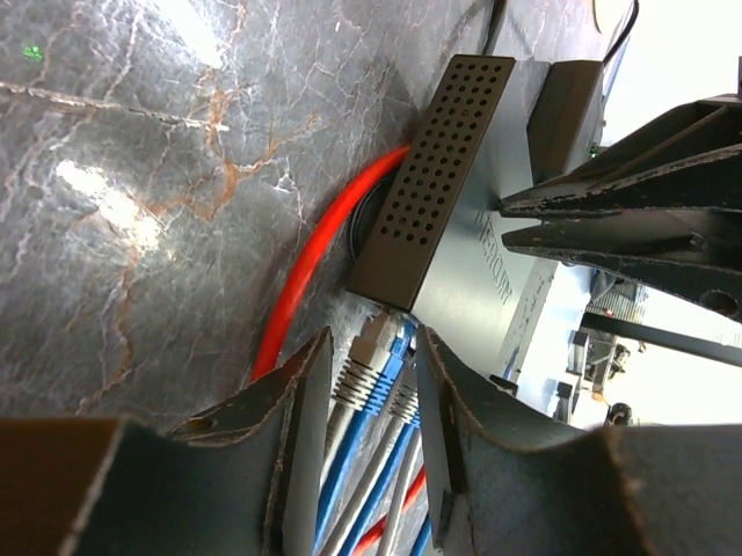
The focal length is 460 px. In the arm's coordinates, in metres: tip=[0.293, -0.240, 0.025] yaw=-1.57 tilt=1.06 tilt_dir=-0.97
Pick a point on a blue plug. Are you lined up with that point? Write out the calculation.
Blue plug: pixel (380, 381)
Where the gripper would land, going straight down: (321, 320)
Error right in the picture ≈ 0.004 m
Error up in the picture ≈ -0.020 m
Picture right, in the arm's axes = (cos(yaw), sin(yaw)) = (cos(-1.57), sin(-1.57)) = (0.001, -1.000)
Picture up, in the arm's axes = (-sin(yaw), cos(yaw)) = (1.000, 0.001)
Move = error right · picture right + error up · picture up = 0.004 · (0.001, -1.000) + (-0.020) · (1.000, 0.001) = (-0.020, -0.004) m
Goal = tip + move = (0.293, -0.240) + (-0.020, -0.004) = (0.273, -0.244) m
Distance to move = √((-0.020)² + (-0.004)²) = 0.02040 m
Lined up (within 0.02 m)? 0.02040 ≥ 0.02, so no
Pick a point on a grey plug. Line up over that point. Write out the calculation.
Grey plug: pixel (369, 352)
Where the gripper would land, going straight down: (321, 320)
Error right in the picture ≈ 0.002 m
Error up in the picture ≈ -0.008 m
Picture right, in the arm's axes = (cos(yaw), sin(yaw)) = (cos(-1.57), sin(-1.57)) = (0.001, -1.000)
Picture up, in the arm's axes = (-sin(yaw), cos(yaw)) = (1.000, 0.001)
Move = error right · picture right + error up · picture up = 0.002 · (0.001, -1.000) + (-0.008) · (1.000, 0.001) = (-0.008, -0.002) m
Goal = tip + move = (0.293, -0.240) + (-0.008, -0.002) = (0.285, -0.242) m
Distance to move = √((-0.008)² + (-0.002)²) = 0.008 m
Lined up before the move (within 0.02 m)? 0.008 < 0.02, so yes
